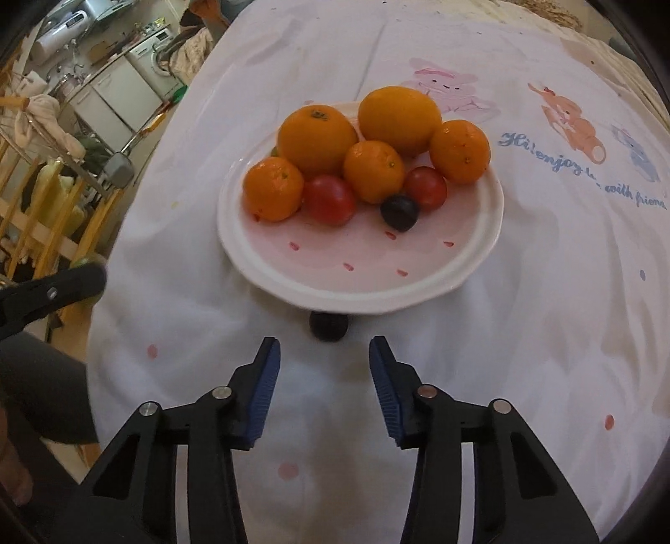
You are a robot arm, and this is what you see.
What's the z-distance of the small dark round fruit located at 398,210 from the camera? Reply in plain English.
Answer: The camera sees the small dark round fruit located at 398,210 at a depth of 15.0 centimetres.
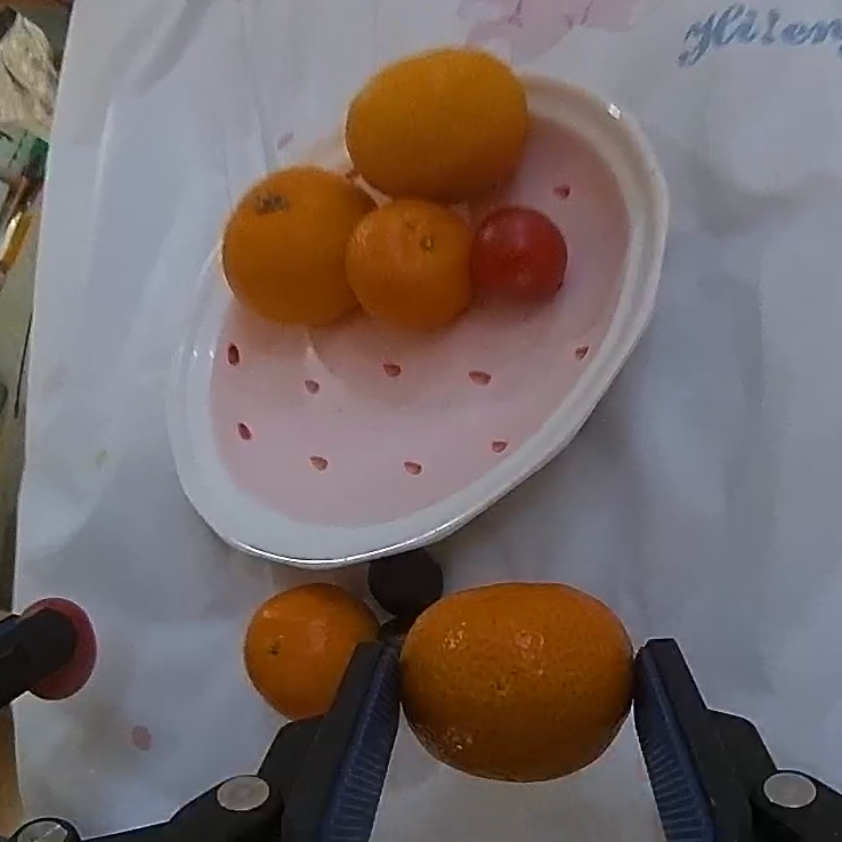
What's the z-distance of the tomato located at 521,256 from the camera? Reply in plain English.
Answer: The camera sees the tomato located at 521,256 at a depth of 20.8 centimetres.
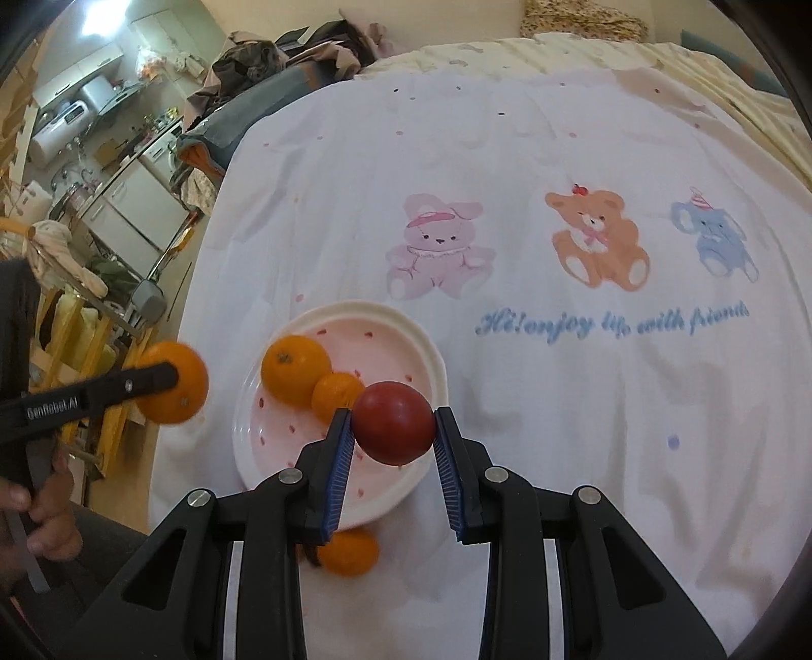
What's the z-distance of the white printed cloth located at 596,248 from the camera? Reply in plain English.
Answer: The camera sees the white printed cloth located at 596,248 at a depth of 23.9 centimetres.
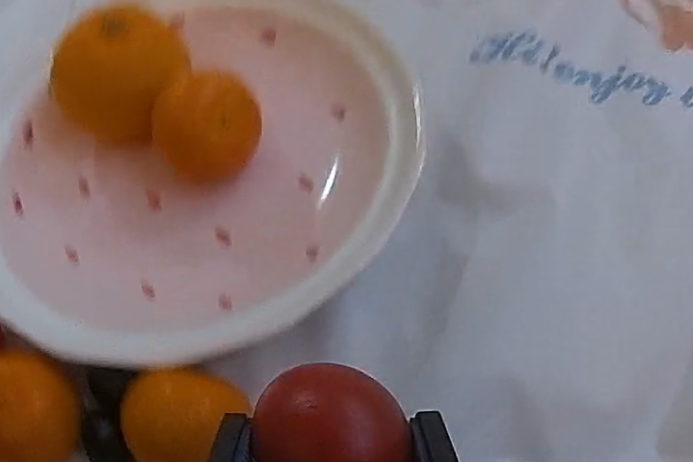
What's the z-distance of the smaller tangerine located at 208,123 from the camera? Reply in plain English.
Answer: The camera sees the smaller tangerine located at 208,123 at a depth of 21.7 centimetres.
